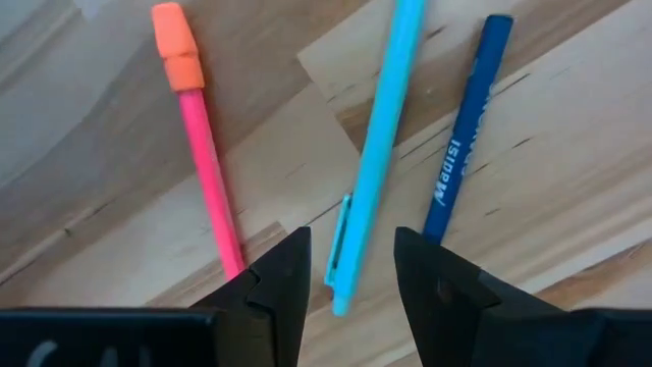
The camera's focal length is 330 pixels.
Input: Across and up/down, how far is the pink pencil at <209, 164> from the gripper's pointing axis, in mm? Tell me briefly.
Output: The gripper should go 50 mm left and 24 mm up.
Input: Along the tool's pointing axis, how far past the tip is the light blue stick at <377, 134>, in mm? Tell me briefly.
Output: It's 11 mm.
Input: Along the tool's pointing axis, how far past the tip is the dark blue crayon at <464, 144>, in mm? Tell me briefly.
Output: It's 10 mm.
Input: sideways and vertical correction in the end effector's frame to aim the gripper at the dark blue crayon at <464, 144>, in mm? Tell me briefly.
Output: Shift 35 mm right and 31 mm up.
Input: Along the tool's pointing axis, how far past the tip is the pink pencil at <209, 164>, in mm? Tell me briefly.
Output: It's 10 mm.
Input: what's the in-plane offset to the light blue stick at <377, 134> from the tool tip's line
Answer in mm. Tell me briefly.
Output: The offset is 6 mm right and 35 mm up.
